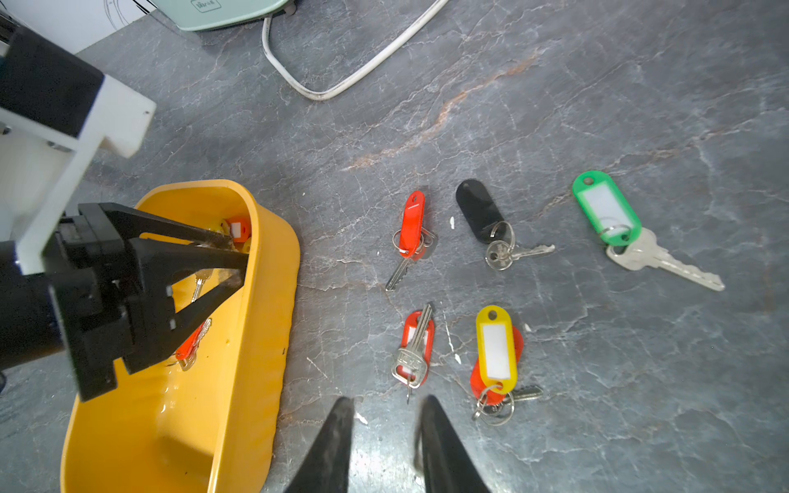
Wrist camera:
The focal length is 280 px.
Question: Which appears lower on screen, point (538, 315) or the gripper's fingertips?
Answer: The gripper's fingertips

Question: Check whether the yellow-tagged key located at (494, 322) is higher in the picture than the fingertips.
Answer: Yes

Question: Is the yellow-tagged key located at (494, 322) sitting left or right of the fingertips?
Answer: Right

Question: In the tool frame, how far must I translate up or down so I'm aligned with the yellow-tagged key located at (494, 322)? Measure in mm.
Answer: Down by 34 mm

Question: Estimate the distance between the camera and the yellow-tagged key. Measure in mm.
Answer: 178 mm

